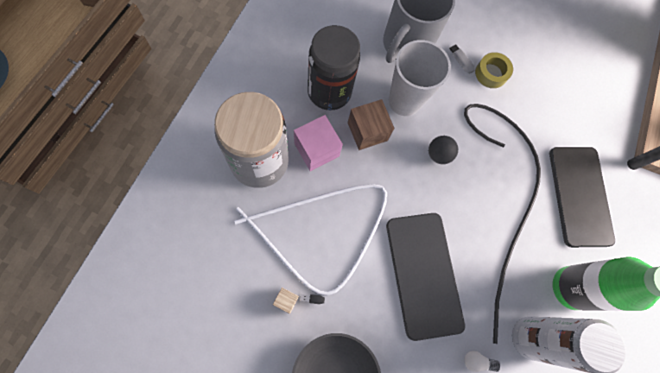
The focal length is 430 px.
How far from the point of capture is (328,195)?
57.6 cm

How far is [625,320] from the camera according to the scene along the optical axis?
0.56 m

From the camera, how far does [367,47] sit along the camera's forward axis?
648mm

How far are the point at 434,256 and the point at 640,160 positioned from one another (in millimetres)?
323

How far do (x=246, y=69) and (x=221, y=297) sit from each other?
1.061ft

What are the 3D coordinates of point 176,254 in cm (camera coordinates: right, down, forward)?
(-19.8, 8.7, 54.6)

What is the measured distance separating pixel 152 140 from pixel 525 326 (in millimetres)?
1278

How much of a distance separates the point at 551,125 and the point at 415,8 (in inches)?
10.37

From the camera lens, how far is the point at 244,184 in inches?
22.34

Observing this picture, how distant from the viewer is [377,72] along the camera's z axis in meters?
0.64

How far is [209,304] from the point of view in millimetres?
532

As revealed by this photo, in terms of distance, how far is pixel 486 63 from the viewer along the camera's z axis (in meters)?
0.65

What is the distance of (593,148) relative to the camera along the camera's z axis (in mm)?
619

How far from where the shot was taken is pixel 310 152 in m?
0.55

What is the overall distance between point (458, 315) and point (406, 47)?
344mm

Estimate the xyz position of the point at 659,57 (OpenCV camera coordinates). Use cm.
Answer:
(50.2, -19.7, 66.5)

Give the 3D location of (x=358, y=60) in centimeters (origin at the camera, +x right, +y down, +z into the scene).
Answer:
(3.5, -15.7, 53.2)

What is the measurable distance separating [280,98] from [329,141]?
0.12 meters
